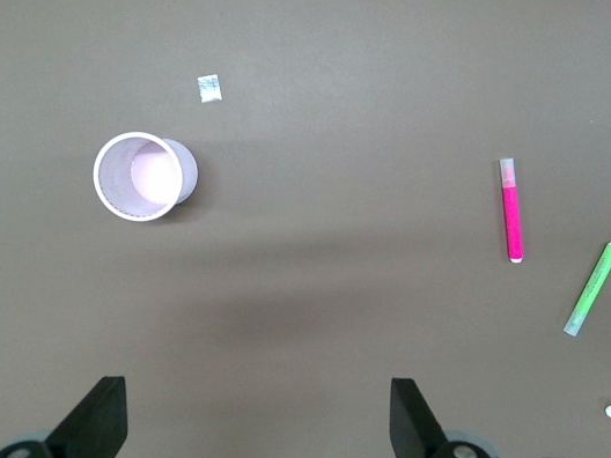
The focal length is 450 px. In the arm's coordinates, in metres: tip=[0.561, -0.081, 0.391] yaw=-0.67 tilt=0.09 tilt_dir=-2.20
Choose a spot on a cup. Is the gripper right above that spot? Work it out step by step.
Cup: at (144, 172)
Going straight down, the gripper lands at: (279, 213)
Offset right in the image: about -0.165 m
Offset up in the image: about 0.053 m
Image right, in the arm's axes = (cos(yaw), sin(yaw)) = (cos(-0.67), sin(-0.67)) = (0.784, -0.621)
Image up, in the arm's axes = (-sin(yaw), cos(yaw)) = (0.621, 0.784)
Move = offset right * image right + offset up * image up = -0.165 * (0.784, -0.621) + 0.053 * (0.621, 0.784) = (-0.096, 0.144) m
Goal = tip + move = (0.561, -0.081) + (-0.096, 0.144) = (0.465, 0.063) m
Distance to move = sqrt((-0.096)^2 + 0.144^2) = 0.173 m
Lined up (within 0.02 m)? 0.173 >= 0.02, so no
